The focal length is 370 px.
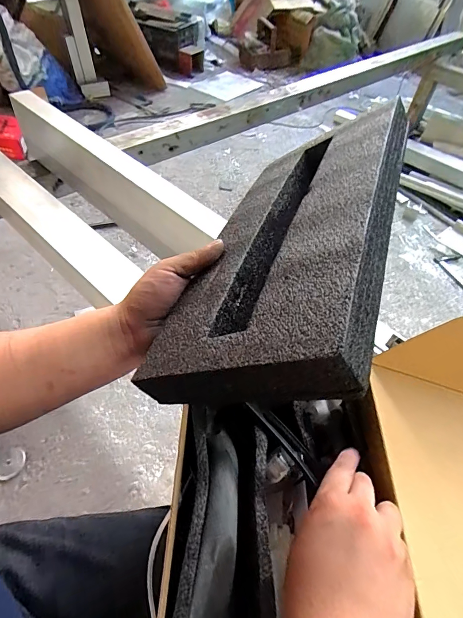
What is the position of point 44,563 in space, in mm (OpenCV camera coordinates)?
(-180, 246, 356)

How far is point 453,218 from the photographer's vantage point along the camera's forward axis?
1882 millimetres

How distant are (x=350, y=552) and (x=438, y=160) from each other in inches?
89.52

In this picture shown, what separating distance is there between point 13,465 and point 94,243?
22.78 inches

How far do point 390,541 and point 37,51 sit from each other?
2809mm

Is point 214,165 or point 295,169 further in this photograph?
point 214,165

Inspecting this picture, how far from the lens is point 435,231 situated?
1.810 meters

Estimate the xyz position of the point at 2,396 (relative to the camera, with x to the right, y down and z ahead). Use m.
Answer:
(-0.200, 0.076, 0.322)

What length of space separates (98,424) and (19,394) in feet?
2.367

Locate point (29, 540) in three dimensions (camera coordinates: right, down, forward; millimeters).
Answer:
(-208, 238, 378)

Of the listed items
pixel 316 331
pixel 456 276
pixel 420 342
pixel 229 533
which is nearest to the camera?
pixel 316 331

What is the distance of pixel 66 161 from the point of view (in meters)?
0.904

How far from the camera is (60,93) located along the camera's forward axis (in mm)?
2307

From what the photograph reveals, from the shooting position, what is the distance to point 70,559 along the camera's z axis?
36.2cm

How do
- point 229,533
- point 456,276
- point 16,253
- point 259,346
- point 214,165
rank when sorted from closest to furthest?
point 259,346, point 229,533, point 16,253, point 456,276, point 214,165

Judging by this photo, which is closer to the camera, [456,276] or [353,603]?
[353,603]

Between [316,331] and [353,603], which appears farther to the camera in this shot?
[353,603]

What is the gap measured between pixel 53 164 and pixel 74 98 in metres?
1.735

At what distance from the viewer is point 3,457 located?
90.7 cm

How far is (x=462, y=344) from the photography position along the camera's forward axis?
1.239 feet

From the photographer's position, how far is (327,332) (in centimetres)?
19.2

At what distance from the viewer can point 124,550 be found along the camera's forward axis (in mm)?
376

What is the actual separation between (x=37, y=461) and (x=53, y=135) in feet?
2.597
